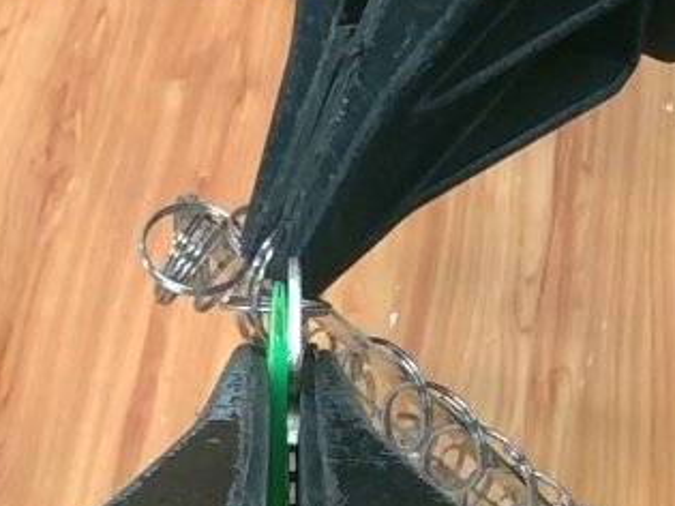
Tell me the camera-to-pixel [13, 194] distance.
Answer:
56.0 centimeters
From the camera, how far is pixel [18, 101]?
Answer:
58.6 centimeters
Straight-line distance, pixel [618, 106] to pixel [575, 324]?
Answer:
11.1 centimeters
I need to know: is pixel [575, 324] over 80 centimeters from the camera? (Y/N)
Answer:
N
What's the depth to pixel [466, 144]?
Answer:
17.3 centimeters
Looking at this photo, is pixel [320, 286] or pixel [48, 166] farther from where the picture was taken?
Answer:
pixel [48, 166]
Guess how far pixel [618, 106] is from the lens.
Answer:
45.1 centimeters
